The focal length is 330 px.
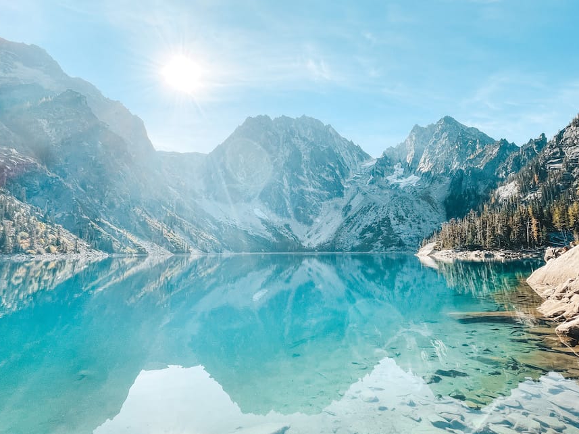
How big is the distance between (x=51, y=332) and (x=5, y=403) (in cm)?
1582

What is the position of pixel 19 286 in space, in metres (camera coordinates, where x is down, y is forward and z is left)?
(12.34, 58.79, 48.13)

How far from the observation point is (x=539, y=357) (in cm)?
1951

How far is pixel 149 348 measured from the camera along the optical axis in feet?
83.4

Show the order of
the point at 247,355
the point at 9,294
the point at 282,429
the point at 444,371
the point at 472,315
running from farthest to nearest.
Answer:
the point at 9,294
the point at 472,315
the point at 247,355
the point at 444,371
the point at 282,429

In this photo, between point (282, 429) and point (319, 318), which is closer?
point (282, 429)

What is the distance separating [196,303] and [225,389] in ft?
100

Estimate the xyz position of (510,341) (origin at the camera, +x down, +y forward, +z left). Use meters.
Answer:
(8.56, 23.34, -15.23)

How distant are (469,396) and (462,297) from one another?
31.7m

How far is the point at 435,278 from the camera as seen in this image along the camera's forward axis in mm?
69694

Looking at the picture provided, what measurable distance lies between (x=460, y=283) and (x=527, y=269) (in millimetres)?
26867

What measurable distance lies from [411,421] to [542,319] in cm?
2222

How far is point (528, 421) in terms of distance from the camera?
12678 millimetres

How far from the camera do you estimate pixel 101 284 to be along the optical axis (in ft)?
211

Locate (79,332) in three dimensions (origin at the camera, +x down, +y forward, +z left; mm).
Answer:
(10177, 29145, 18459)

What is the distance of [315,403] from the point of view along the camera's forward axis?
51.9 ft

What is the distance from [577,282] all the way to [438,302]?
15.2 m

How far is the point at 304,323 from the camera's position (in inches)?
1334

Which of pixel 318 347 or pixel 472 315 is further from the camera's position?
pixel 472 315

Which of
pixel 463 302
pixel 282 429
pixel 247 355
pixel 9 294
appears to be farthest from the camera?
pixel 9 294

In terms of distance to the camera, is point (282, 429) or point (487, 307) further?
point (487, 307)

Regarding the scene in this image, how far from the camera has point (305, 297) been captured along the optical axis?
175 feet

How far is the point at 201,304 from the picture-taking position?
4612 cm
